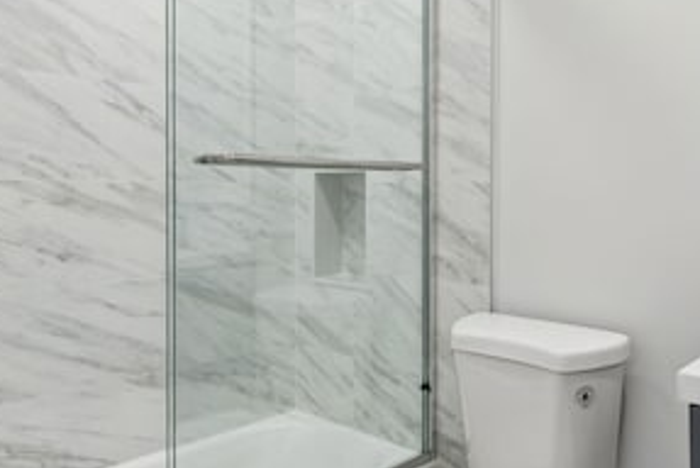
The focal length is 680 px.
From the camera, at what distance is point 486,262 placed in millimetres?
1815

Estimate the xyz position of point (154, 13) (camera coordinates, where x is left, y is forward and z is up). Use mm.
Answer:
(526, 2076, 631)

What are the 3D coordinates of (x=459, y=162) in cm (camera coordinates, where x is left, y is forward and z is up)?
(-32, 187, 20)

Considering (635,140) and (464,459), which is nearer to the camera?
(635,140)

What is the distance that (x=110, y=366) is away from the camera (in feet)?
6.65

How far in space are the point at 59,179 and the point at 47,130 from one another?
125mm

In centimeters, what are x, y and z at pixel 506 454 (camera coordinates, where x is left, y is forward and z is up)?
(-37, 155, -51)

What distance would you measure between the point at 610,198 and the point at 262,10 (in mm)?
894

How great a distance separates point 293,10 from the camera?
5.28 feet

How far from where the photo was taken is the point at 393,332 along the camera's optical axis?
1.89 meters

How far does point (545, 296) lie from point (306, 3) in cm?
92

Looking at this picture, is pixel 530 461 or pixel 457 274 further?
pixel 457 274

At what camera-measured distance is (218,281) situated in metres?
1.50

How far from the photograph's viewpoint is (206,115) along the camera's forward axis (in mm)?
1441

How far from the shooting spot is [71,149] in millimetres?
1952

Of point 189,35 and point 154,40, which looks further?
point 154,40

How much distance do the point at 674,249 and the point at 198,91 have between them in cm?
106

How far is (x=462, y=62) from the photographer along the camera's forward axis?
72.7 inches

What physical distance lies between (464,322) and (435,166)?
479mm

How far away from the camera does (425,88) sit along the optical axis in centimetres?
189

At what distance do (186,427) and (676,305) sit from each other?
41.6 inches
